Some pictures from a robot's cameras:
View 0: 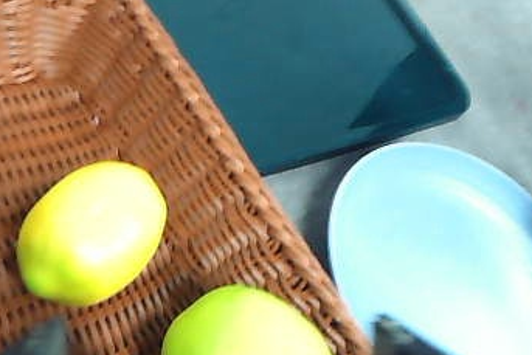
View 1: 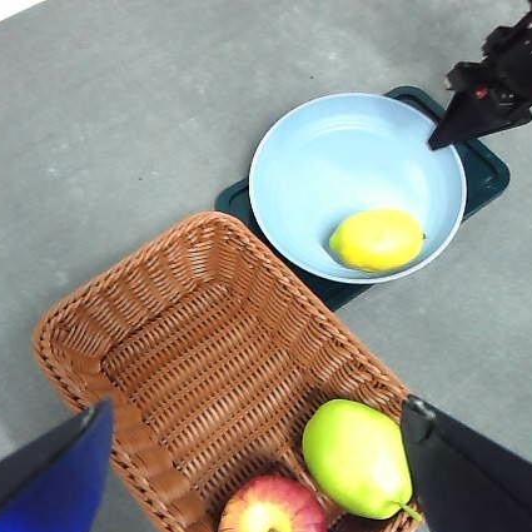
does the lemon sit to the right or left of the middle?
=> right
